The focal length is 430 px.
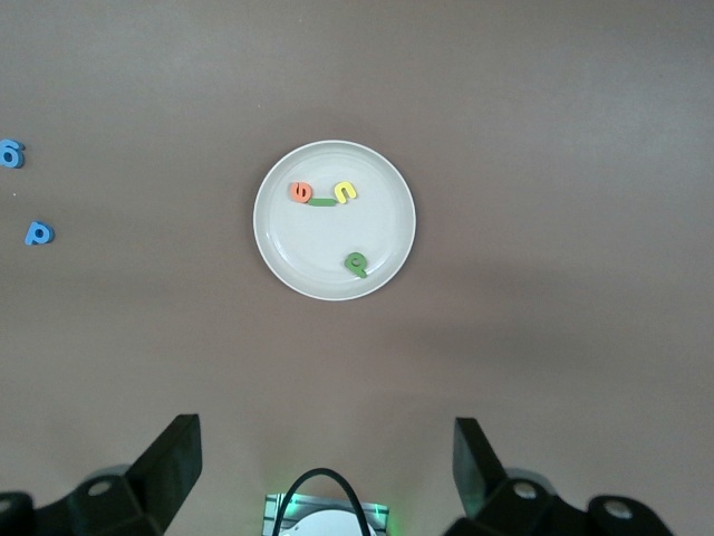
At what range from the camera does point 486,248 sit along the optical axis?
569mm

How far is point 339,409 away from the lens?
2.080ft

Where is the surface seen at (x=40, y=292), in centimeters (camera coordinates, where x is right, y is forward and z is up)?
(-42.8, 57.4, -3.0)

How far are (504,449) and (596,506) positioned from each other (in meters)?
0.627

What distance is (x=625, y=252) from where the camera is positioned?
0.575 meters

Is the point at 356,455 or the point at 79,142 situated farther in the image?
the point at 356,455

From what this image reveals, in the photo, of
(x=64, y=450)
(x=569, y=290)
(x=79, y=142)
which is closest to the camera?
(x=79, y=142)

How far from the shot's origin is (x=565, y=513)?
0.103 meters

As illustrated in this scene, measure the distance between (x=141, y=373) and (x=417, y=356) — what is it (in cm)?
39.5

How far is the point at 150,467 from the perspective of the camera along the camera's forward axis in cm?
11.6

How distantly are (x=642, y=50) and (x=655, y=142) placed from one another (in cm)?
11.0

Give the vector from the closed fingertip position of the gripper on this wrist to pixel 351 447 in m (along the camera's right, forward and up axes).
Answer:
(-0.001, 0.489, -0.209)

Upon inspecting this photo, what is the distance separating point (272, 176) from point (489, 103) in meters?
0.275

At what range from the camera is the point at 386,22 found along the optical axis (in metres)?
0.491

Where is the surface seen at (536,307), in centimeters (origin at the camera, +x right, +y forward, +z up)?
(24.3, 59.4, -5.2)

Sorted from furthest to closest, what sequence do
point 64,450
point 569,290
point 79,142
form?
1. point 64,450
2. point 569,290
3. point 79,142

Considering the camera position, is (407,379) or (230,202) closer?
(230,202)

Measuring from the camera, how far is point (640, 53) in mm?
505

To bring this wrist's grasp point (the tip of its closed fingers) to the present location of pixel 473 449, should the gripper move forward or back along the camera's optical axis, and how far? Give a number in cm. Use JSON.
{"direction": "back", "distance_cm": 4.0}

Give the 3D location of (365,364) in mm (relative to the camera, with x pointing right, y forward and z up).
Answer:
(8, 614, -135)

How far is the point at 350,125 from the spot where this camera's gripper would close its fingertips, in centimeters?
42.8

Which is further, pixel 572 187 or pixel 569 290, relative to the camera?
pixel 569 290

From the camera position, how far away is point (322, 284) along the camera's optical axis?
0.570m

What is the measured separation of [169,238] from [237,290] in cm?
11.0

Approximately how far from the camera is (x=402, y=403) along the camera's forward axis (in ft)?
2.077

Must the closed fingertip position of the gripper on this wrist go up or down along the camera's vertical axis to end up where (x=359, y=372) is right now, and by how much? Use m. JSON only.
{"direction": "down", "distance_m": 0.087}
